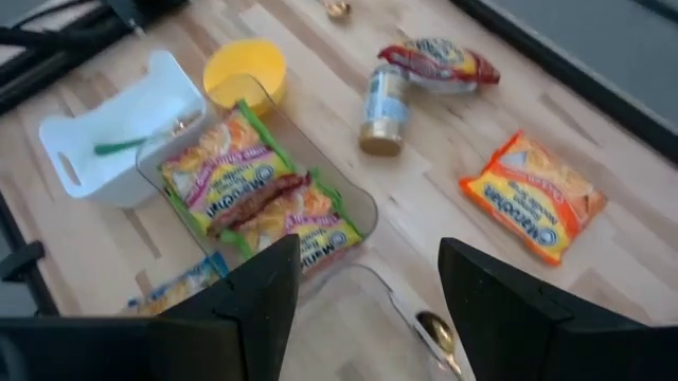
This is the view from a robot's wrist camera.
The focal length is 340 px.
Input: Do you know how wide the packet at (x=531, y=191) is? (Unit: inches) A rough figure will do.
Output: 5
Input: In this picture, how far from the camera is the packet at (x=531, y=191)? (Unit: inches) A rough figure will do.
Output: 16
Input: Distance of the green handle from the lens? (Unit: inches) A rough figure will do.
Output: 20
